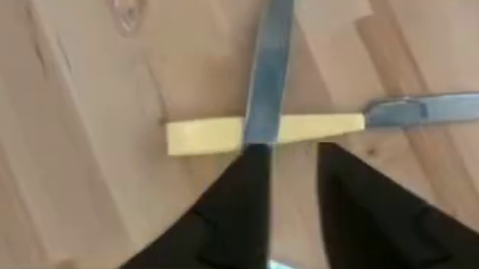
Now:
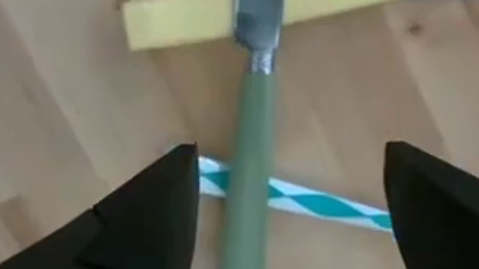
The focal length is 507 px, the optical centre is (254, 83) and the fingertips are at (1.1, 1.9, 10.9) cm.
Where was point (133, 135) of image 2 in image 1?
[160, 217]
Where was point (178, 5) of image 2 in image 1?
[204, 126]
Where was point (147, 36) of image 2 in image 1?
[181, 147]
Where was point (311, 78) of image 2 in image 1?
[296, 184]
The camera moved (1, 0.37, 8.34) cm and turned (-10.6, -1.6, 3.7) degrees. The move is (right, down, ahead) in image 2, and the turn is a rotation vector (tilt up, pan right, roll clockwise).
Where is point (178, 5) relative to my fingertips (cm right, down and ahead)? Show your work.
Match in image 1: (204, 126)
Lens distortion: small
With the camera's turn undone = (204, 126) rotated by (10.6, 1.6, -3.7) degrees = (218, 35)
Parallax in x = 218 − 178 = 40 px
Pixels from centre = 218 − 254 = -36 px
Depth = (focal length × move right − pixels from centre × move ahead) / parallax = (507 × 1 − (-36) × 8.34) / 40 = (507 − (-300.24)) / 40 = 807.24 / 40 = 20.2 cm
Right of the camera = (x − centre x) × depth / focal length = (178 − 254) × 20.2 / 507 = -3.0 cm
Down from the camera = (y − centre y) × depth / focal length = (5 − 83) × 20.2 / 507 = -3.1 cm
From the fingertips = (right, down, depth) − fingertips = (-3.0, -3.1, 20.2) − (1.1, 1.9, 10.9) = (-4.1, -5.0, 9.3) cm
Would the fingertips close on that exact spot? no
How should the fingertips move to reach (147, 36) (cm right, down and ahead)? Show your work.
Match in image 1: (181, 147)
Lens distortion: small
With the camera's turn undone = (181, 147) rotated by (10.6, 1.6, -3.7) degrees = (197, 57)
Parallax in x = 197 − 147 = 50 px
Pixels from centre = 197 − 254 = -57 px
Depth = (focal length × move right − pixels from centre × move ahead) / parallax = (507 × 1 − (-57) × 8.34) / 50 = (507 − (-475.38)) / 50 = 982.38 / 50 = 19.6 cm
Right of the camera = (x − centre x) × depth / focal length = (147 − 254) × 19.6 / 507 = -4.1 cm
Down from the camera = (y − centre y) × depth / focal length = (36 − 83) × 19.6 / 507 = -1.8 cm
From the fingertips = (right, down, depth) − fingertips = (-4.1, -1.8, 19.6) − (1.1, 1.9, 10.9) = (-5.2, -3.7, 8.7) cm
Would the fingertips close on that exact spot? no
